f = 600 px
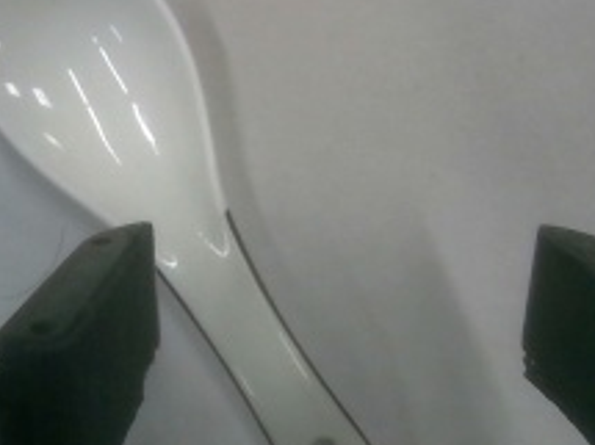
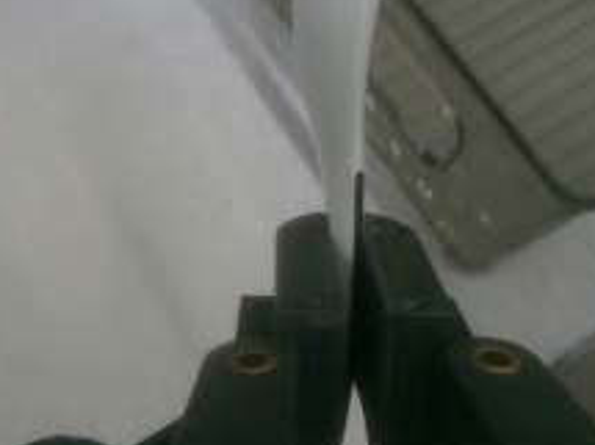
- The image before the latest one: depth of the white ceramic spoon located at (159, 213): 12.2 cm
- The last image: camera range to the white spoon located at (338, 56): 8.8 cm
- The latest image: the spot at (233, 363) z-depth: 6.8 cm
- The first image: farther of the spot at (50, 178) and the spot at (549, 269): The spot at (50, 178)
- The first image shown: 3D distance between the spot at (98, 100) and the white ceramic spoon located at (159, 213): 2.7 cm
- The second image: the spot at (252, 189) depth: 21.7 cm
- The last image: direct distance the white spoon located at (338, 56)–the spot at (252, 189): 13.1 cm
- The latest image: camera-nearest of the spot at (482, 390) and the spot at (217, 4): The spot at (482, 390)
